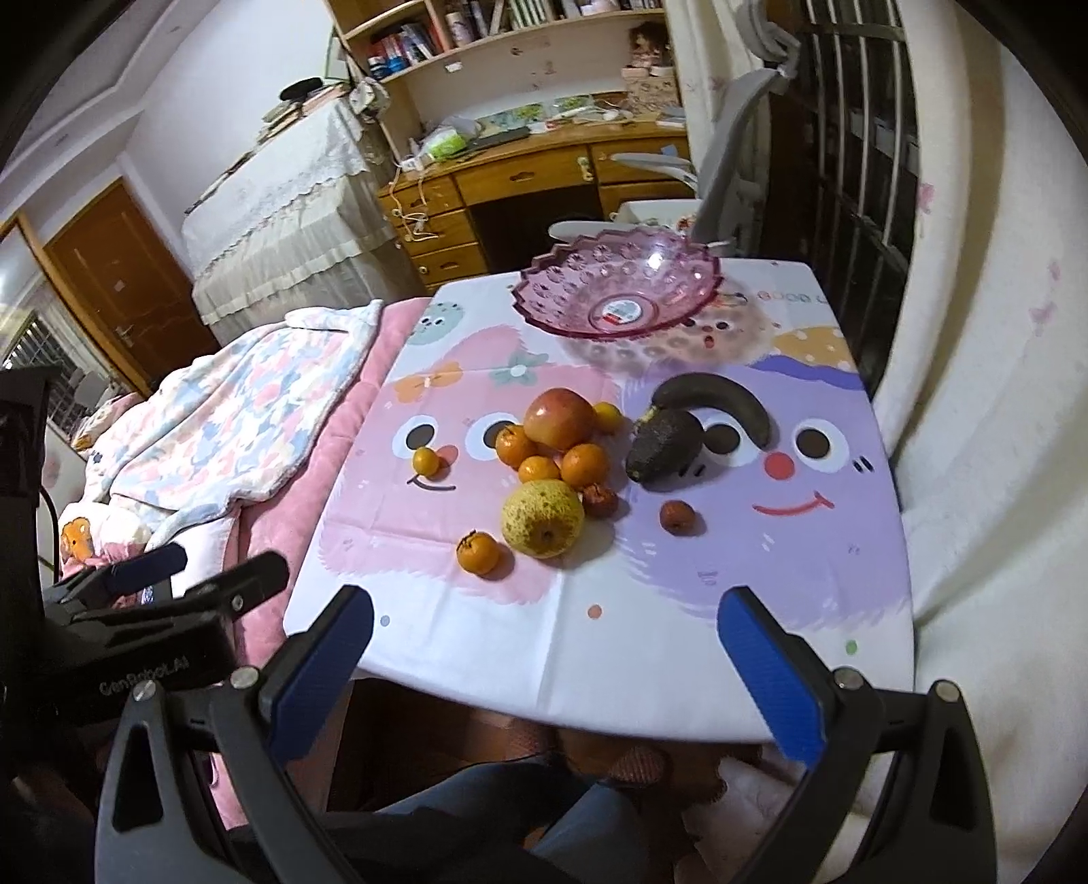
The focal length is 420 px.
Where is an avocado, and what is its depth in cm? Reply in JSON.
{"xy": [666, 443], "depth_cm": 35.2}
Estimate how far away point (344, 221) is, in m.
1.275
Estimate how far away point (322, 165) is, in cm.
116.6
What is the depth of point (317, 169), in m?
1.178
